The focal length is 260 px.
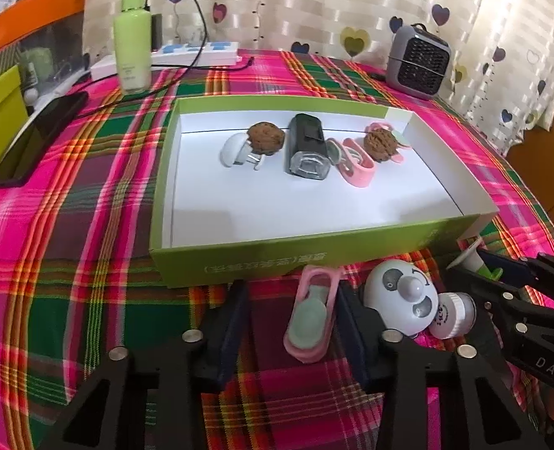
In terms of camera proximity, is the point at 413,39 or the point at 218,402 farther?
the point at 413,39

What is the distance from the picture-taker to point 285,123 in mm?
220

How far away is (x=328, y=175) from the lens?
0.194 metres

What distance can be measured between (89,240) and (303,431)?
0.533 ft

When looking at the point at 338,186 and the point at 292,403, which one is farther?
the point at 338,186

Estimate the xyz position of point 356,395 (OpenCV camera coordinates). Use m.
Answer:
(0.038, 0.084, 0.101)

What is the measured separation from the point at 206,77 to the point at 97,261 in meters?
0.278

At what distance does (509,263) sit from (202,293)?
19.9 centimetres

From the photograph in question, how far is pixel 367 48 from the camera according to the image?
46.4 centimetres

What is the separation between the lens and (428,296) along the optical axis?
0.118 metres

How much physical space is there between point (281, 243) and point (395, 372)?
68mm

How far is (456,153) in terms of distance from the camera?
0.270 m

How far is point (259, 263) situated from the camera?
0.388 ft

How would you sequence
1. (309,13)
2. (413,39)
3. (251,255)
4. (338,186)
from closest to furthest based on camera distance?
(251,255)
(338,186)
(413,39)
(309,13)

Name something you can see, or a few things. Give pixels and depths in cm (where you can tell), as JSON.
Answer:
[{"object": "phone", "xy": [38, 139]}, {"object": "green bottle", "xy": [132, 39], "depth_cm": 20.4}, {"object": "small white jar", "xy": [454, 313], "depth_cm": 10.8}, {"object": "power strip", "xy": [192, 53], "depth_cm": 31.0}, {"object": "green-sided cardboard box", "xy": [292, 245], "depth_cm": 11.2}, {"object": "pink clip", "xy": [312, 313], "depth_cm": 10.8}]

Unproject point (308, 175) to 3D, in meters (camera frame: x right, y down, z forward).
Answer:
(0.023, -0.037, 0.185)

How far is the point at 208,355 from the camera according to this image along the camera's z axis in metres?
0.072

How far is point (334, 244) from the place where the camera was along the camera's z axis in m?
0.120
